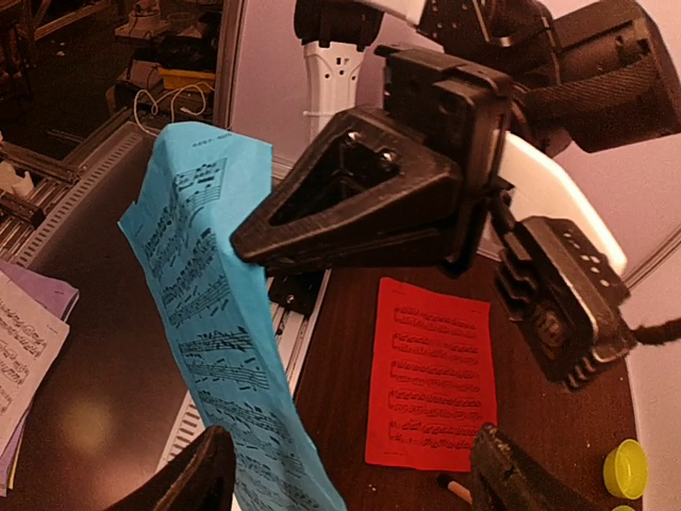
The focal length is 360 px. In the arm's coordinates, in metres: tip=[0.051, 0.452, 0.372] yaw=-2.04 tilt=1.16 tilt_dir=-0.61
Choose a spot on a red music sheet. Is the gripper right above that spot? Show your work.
Red music sheet: pixel (433, 394)
Spot straight below the gripper: (263, 495)
Error right in the picture ≈ 0.230 m
Error up in the picture ≈ 0.149 m
Picture right, in the arm's axes = (cos(yaw), sin(yaw)) = (cos(-2.04), sin(-2.04)) = (-0.452, -0.892)
Picture up, in the arm's axes = (-sin(yaw), cos(yaw)) = (0.892, -0.452)
Move = error right × picture right + error up × picture up = 0.230 × (-0.452, -0.892) + 0.149 × (0.892, -0.452) = (0.029, -0.273) m
Goal = tip + move = (0.051, 0.452) + (0.029, -0.273) = (0.080, 0.179) m
Distance to move = √(0.029² + (-0.273)²) = 0.275 m
Lined up (within 0.02 m)? 0.275 ≥ 0.02, so no
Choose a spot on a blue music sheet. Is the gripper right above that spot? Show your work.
Blue music sheet: pixel (209, 175)
Spot straight below the gripper: (263, 495)
Error right in the picture ≈ -0.061 m
Error up in the picture ≈ 0.096 m
Picture right, in the arm's axes = (cos(yaw), sin(yaw)) = (cos(-2.04), sin(-2.04)) = (-0.452, -0.892)
Picture up, in the arm's axes = (-sin(yaw), cos(yaw)) = (0.892, -0.452)
Move = error right × picture right + error up × picture up = -0.061 × (-0.452, -0.892) + 0.096 × (0.892, -0.452) = (0.113, 0.011) m
Goal = tip + move = (0.051, 0.452) + (0.113, 0.011) = (0.164, 0.463) m
Distance to move = √(0.113² + 0.011²) = 0.114 m
Lined up (within 0.02 m)? 0.114 ≥ 0.02, so no
